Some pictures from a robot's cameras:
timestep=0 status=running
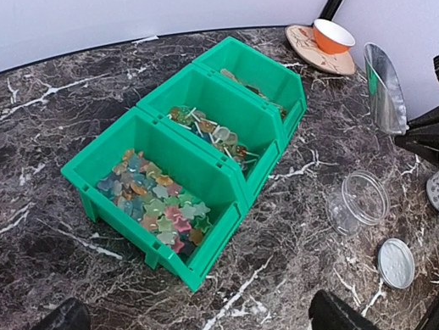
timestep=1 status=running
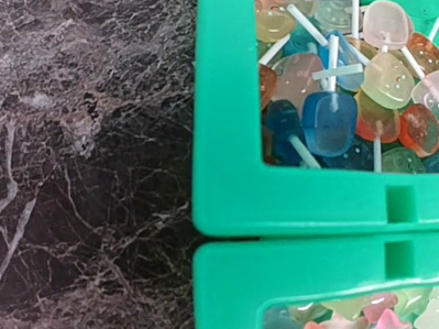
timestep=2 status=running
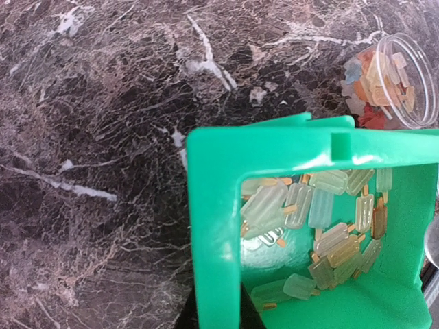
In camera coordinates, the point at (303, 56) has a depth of 18 cm.
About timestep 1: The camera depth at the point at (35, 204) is 13 cm.
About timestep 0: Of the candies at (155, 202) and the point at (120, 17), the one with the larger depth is the point at (120, 17).
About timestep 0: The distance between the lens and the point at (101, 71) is 46 cm.
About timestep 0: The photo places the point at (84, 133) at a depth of 38 cm.
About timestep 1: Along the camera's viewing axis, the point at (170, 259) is 14 cm out.
